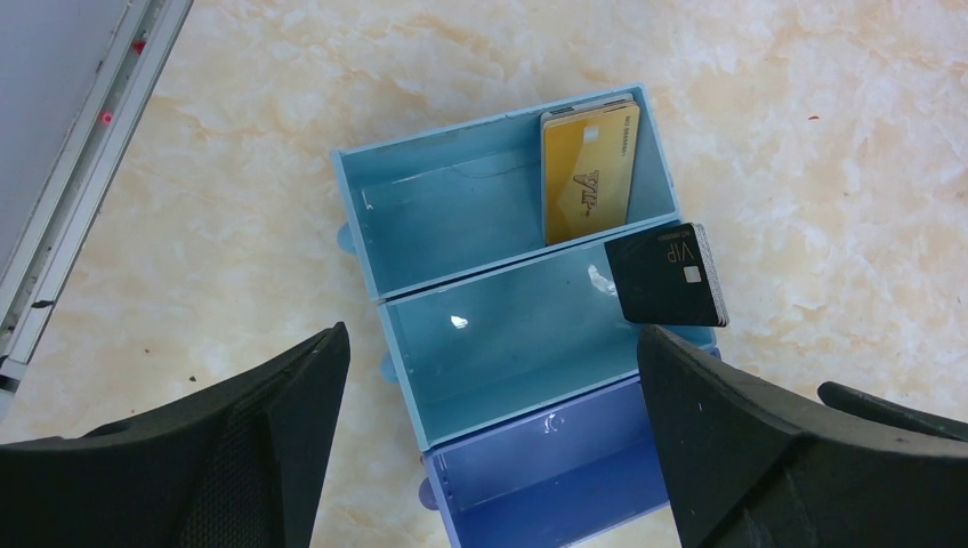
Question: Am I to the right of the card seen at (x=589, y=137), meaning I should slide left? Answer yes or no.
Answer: No.

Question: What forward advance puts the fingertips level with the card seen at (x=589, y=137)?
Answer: 14.5 centimeters.

